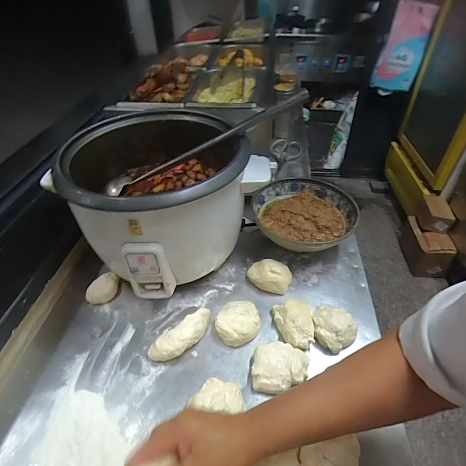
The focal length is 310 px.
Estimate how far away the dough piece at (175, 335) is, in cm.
50.8
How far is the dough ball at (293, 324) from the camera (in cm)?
52.0
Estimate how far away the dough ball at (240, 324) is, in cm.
52.5
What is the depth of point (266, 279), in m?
0.57
